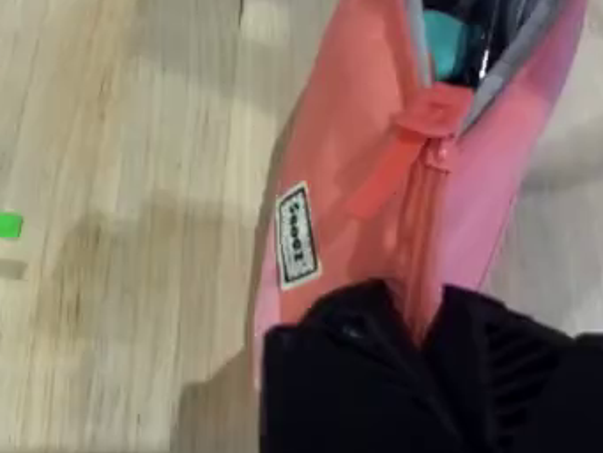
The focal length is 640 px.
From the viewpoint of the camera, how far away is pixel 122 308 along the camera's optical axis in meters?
0.252

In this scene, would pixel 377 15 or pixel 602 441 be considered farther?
pixel 377 15

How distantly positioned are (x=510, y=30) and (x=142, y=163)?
0.568ft

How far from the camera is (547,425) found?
0.111m

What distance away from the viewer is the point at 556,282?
0.310 meters

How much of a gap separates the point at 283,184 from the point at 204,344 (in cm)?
7.1

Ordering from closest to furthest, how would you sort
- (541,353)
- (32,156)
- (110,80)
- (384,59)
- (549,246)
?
(541,353) → (384,59) → (32,156) → (110,80) → (549,246)

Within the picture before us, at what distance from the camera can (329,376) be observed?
0.123 metres

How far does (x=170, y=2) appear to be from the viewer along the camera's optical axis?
1.041 ft

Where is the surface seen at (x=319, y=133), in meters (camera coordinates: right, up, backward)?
(0.006, 0.033, -0.236)

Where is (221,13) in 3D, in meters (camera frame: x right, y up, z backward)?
(-0.040, 0.106, -0.323)

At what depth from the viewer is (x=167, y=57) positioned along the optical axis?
30.4cm

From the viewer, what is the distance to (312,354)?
130 mm

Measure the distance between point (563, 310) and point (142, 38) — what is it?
0.234 metres

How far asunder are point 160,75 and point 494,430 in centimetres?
23.8

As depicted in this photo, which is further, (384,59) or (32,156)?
(32,156)

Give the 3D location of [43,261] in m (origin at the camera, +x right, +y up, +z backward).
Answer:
(-0.104, -0.014, -0.251)

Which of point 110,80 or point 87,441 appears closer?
point 87,441

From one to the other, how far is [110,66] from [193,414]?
0.162 metres

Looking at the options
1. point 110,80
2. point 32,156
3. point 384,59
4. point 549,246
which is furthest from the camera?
point 549,246

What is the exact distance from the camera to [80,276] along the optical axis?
253 millimetres

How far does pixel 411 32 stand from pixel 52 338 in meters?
0.171

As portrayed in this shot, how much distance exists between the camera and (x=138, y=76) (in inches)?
11.66
